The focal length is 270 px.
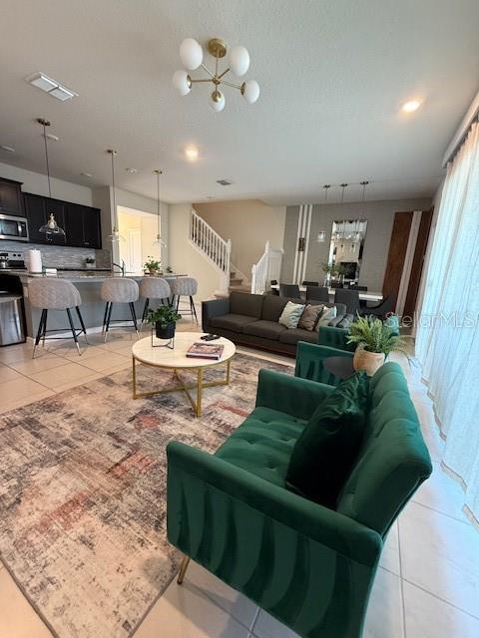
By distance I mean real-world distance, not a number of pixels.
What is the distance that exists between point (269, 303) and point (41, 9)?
353 cm

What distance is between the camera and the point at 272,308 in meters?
4.19

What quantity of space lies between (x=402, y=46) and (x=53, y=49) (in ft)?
8.69

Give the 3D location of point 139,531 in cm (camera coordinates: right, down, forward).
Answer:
(-51, 108, 136)

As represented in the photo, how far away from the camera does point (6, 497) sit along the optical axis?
1.50 meters

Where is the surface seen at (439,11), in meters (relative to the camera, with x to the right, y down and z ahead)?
(1.22, -1.88, 1.64)

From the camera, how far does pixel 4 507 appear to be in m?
1.45

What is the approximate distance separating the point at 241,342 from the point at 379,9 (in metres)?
3.40

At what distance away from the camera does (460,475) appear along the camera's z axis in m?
1.68

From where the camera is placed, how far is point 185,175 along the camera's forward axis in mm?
5184

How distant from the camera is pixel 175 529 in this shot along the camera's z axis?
104 centimetres

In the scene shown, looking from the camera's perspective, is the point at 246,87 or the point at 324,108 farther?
the point at 324,108

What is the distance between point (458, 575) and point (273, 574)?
3.52 feet

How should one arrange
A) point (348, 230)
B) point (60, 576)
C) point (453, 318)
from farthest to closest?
point (348, 230)
point (453, 318)
point (60, 576)

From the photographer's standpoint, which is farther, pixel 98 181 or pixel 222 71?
pixel 98 181

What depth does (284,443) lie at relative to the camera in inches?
53.4

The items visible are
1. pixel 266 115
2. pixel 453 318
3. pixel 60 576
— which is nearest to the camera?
pixel 60 576

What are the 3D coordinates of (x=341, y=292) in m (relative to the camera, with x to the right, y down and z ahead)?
(2.01, -0.52, 5.28)

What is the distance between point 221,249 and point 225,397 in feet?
17.4

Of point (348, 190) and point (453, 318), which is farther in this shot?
point (348, 190)

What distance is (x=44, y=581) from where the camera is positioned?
114cm

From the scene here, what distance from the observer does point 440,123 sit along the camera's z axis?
9.45ft

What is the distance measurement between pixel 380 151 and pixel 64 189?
20.3 ft
